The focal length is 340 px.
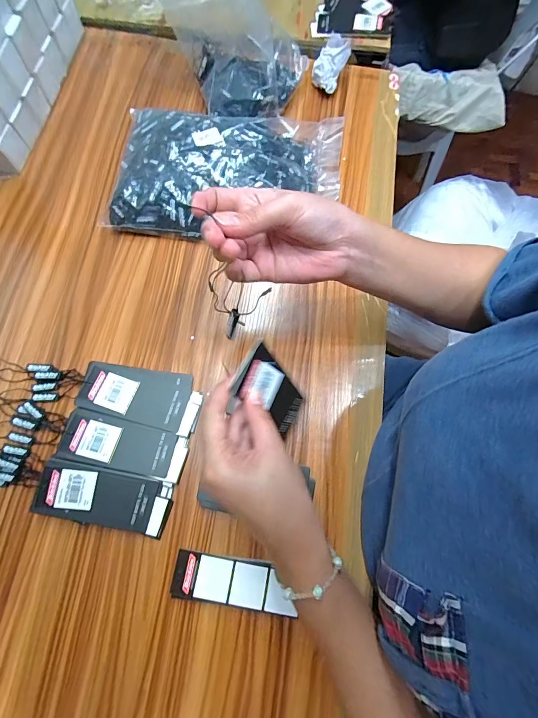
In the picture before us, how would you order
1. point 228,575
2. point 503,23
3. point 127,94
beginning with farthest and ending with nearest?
point 503,23, point 127,94, point 228,575

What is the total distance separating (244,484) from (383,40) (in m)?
0.67

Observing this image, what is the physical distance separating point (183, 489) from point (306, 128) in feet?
1.54

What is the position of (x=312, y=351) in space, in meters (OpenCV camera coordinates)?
(0.049, -0.008, 0.394)

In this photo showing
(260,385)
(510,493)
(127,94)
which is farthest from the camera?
(127,94)

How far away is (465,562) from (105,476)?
306 millimetres

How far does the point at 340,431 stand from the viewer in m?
0.37

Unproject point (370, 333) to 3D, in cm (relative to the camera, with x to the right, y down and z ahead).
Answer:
(12.1, -3.1, 41.0)

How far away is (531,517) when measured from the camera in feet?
0.57

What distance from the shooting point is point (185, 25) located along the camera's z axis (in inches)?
20.96

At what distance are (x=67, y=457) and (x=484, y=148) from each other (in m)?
2.09

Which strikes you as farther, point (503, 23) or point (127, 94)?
point (503, 23)

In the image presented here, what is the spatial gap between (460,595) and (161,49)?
74.2 centimetres

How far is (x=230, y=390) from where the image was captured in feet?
0.83

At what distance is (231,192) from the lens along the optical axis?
262 millimetres

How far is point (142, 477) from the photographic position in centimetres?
34.1

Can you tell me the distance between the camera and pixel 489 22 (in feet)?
2.54

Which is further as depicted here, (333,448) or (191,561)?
(333,448)

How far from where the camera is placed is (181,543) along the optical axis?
0.33 m

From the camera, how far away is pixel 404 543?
225mm

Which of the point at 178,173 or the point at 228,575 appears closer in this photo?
the point at 228,575

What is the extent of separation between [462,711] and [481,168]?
6.778 ft

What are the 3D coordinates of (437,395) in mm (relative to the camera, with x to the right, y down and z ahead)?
(120, 26, 243)
